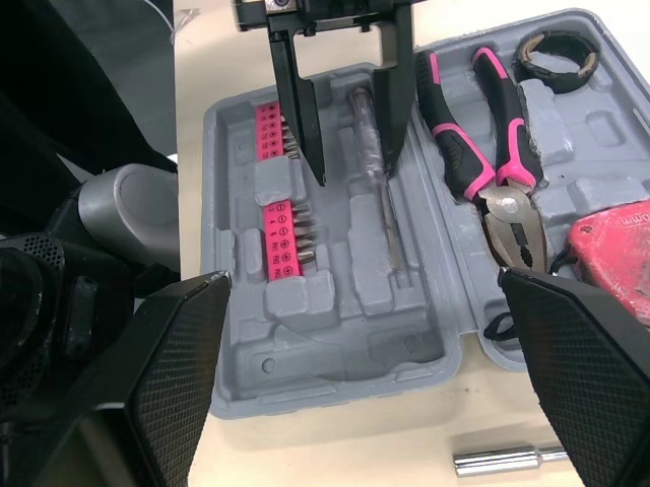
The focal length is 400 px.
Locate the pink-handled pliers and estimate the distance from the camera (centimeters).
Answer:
(460, 162), 20.1 centimeters

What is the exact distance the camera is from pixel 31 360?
0.768ft

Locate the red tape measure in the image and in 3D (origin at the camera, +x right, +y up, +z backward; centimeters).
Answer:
(609, 238), at (12.4, 0.4, -17.2)

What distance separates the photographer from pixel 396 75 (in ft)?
0.591

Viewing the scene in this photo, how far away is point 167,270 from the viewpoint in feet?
1.231

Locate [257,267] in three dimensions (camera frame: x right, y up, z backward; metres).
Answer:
(-0.036, -0.011, -0.207)

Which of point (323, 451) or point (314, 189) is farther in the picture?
point (314, 189)

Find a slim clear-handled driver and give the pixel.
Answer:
(378, 183)

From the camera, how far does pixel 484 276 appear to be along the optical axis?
18.2 centimetres

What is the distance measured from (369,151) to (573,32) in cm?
14.1

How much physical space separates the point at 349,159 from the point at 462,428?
151mm

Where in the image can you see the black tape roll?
(558, 53)

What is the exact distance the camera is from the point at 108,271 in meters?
0.301

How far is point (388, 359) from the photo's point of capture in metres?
0.187

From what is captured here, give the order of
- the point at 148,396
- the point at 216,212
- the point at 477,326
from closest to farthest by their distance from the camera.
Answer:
the point at 148,396 → the point at 477,326 → the point at 216,212

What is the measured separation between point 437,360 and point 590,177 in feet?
0.407

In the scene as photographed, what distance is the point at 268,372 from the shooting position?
19.4cm

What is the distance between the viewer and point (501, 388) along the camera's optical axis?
180 mm

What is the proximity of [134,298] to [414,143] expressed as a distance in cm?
26.1

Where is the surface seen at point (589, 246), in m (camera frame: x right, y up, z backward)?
(0.116, 0.000, -0.173)
